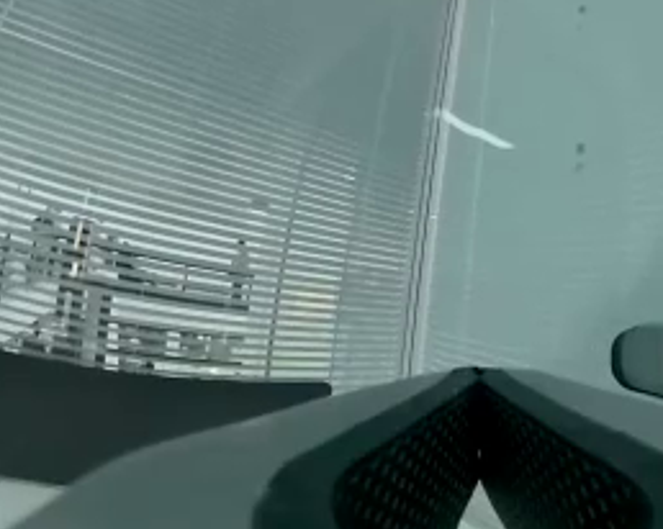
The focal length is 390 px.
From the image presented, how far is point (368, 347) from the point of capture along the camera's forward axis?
988 millimetres

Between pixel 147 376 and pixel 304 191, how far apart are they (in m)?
0.493

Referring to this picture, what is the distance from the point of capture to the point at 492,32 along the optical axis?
0.873m

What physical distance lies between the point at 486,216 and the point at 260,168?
519 millimetres

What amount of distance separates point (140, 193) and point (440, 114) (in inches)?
30.58

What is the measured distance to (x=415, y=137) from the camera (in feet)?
3.320

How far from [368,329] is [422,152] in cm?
49.7

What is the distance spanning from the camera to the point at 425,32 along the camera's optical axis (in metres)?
1.004

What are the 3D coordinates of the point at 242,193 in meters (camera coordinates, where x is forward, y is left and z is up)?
(0.853, 0.191, 0.145)

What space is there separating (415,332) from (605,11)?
0.910 m

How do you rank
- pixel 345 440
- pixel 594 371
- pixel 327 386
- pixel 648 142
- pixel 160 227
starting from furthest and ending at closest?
1. pixel 327 386
2. pixel 160 227
3. pixel 594 371
4. pixel 648 142
5. pixel 345 440

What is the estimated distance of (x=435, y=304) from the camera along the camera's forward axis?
0.976 metres

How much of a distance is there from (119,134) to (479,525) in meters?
1.049

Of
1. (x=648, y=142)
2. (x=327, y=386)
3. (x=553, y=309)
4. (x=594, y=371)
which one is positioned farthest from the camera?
(x=327, y=386)

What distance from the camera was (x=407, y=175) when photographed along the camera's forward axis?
3.307 ft

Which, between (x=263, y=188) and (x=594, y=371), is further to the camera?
(x=263, y=188)

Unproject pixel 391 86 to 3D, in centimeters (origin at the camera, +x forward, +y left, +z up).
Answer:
(97.4, -14.2, 48.0)

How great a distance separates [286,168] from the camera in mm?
885

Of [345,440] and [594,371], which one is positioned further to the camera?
[594,371]

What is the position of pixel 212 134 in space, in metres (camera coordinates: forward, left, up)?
(0.818, 0.260, 0.260)

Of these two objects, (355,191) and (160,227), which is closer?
(160,227)

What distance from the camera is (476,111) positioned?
2.945 ft

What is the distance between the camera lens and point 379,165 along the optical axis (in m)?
0.973
